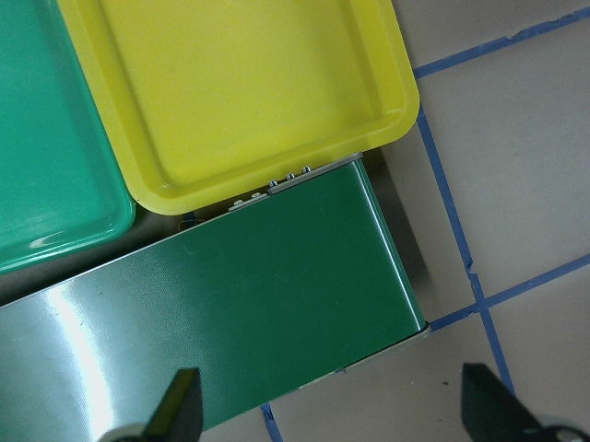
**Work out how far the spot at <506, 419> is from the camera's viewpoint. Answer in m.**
0.114 meters

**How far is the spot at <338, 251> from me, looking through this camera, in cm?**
33.9 centimeters

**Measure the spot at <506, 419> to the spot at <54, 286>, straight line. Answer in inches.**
12.2 inches

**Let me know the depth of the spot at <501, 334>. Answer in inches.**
17.3 inches

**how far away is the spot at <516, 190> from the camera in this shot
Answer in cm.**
43.0 centimeters

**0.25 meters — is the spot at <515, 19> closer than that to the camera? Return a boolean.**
false

